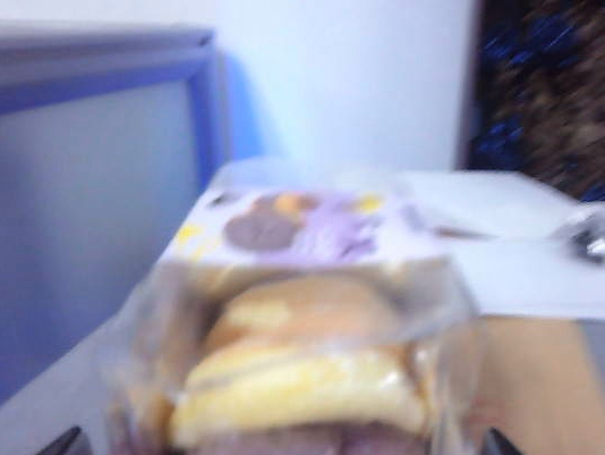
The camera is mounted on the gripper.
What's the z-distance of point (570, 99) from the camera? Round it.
44 cm
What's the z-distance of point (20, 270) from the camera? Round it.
38 cm
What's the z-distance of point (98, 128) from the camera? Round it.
44 cm
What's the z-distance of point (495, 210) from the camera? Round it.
31 cm
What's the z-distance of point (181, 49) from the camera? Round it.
53 cm
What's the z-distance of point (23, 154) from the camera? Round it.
36 cm
